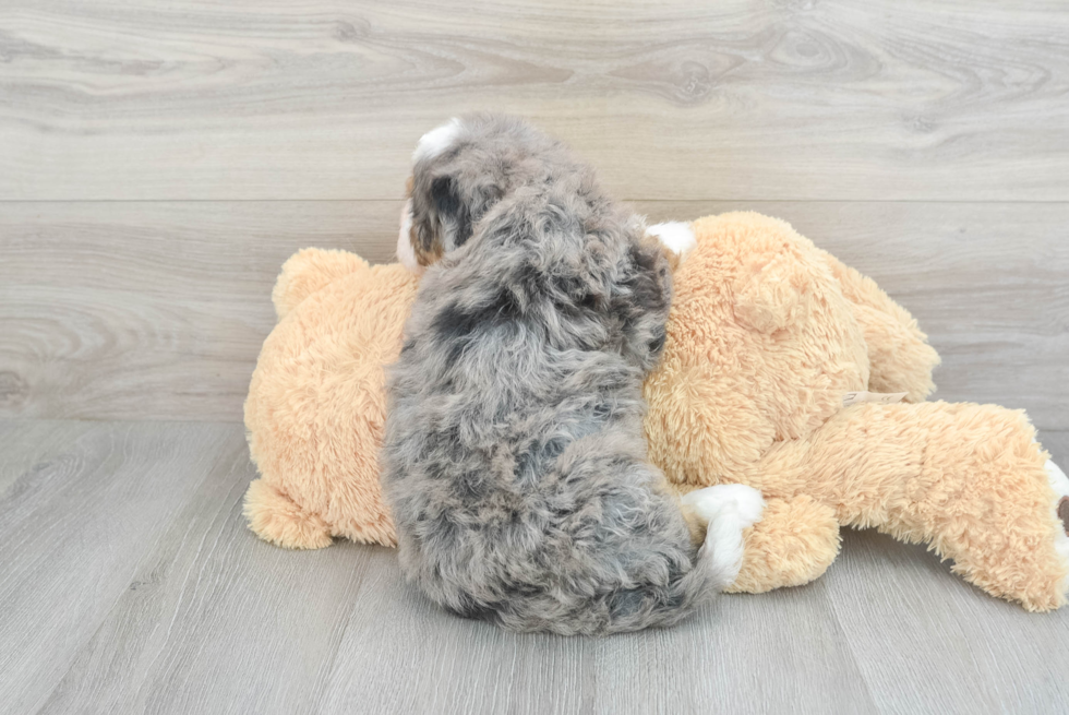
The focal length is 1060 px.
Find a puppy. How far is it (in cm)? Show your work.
Pixel: (539, 398)
Endpoints: (478, 115), (591, 630)
Apparent size = sqrt((591 - 478)^2 + (630 - 115)^2) = 527 px
Actual size: about 27.9 cm
Depth = focal length * actual size / apparent size = 1060 * 27.9 / 527 = 56.1 cm
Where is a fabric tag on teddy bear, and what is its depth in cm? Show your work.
Pixel: (873, 397)
Endpoints: (842, 400), (909, 393)
Apparent size = sqrt((909 - 842)^2 + (400 - 393)^2) = 67 px
Actual size: about 4.0 cm
Depth = focal length * actual size / apparent size = 1060 * 4.0 / 67 = 63.3 cm
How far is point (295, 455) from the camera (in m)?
0.647
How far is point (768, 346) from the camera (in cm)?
59.9
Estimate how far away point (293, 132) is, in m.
0.726
